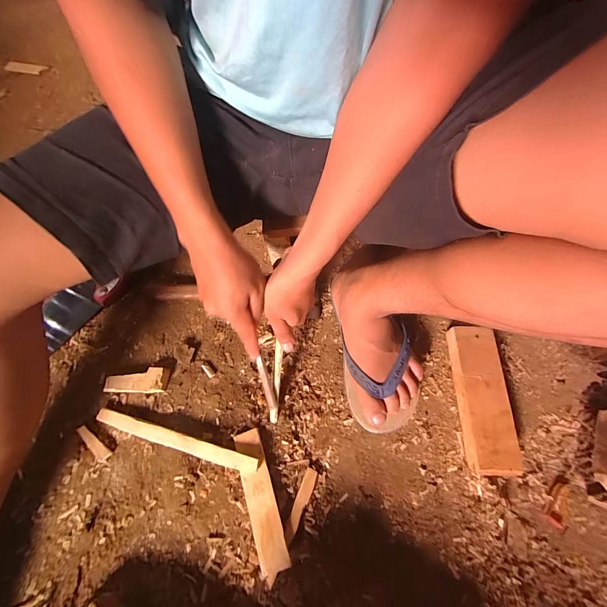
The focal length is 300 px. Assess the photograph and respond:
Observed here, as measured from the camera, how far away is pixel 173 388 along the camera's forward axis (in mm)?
444

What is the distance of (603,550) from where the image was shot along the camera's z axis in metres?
0.379

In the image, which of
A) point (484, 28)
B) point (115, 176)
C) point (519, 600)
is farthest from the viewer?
point (519, 600)

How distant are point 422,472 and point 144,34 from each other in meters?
0.545

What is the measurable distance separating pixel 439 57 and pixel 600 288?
0.499ft

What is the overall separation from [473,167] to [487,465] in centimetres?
37.2

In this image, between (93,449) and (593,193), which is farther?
(93,449)

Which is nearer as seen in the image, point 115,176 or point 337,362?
point 115,176

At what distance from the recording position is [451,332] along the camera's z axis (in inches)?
17.91

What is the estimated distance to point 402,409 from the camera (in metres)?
0.408

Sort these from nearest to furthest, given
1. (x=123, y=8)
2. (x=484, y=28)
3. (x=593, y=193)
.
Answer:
(x=593, y=193) < (x=484, y=28) < (x=123, y=8)

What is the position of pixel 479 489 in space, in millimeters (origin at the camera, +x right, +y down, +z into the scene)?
(229, 241, 396)

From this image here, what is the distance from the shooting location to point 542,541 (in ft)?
1.250

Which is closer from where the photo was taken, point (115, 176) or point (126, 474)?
point (115, 176)

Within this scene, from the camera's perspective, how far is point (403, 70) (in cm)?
19.2

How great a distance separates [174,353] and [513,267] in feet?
1.435

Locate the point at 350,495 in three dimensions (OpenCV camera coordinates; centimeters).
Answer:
(6.2, 25.6, 40.6)

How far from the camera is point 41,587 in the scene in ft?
1.173

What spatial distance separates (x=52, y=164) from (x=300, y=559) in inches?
20.02

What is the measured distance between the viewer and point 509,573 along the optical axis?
0.360 m

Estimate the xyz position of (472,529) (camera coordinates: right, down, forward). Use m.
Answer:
(0.213, 0.284, 0.384)

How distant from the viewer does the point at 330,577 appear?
0.370m

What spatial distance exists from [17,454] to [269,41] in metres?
0.467
